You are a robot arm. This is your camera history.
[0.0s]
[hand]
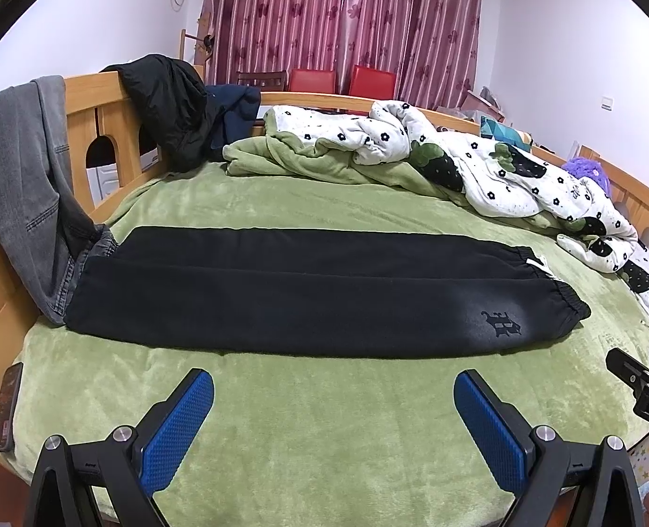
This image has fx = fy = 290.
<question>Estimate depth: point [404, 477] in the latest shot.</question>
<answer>Roughly 22.1 cm</answer>
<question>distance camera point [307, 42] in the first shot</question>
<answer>Roughly 187.3 cm</answer>
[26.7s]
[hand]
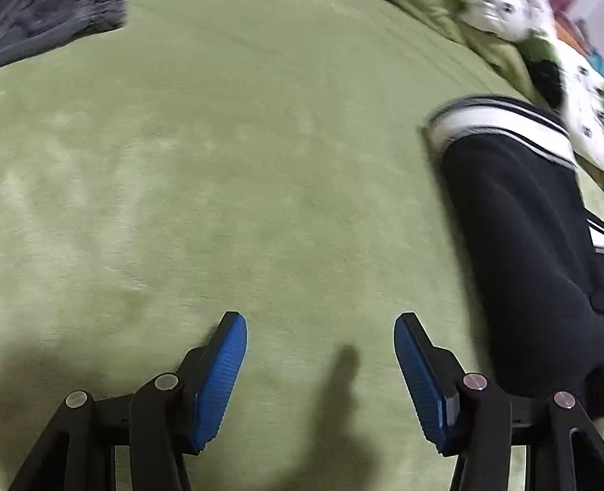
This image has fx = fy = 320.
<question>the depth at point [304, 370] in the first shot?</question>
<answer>Roughly 32.6 cm</answer>
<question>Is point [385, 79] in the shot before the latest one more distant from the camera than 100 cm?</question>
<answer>Yes</answer>
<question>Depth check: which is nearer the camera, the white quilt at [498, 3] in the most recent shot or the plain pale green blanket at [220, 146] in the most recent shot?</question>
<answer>The plain pale green blanket</answer>
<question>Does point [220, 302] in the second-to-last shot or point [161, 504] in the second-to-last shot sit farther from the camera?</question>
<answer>Point [220, 302] in the second-to-last shot</answer>
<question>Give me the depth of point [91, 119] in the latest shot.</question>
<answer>Roughly 15.1 cm</answer>
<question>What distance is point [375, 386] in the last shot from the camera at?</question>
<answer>Roughly 13.4 cm</answer>
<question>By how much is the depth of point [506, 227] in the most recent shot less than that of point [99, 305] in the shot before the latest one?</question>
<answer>16.2 cm</answer>
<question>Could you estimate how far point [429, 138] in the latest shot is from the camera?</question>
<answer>Roughly 26.6 cm</answer>
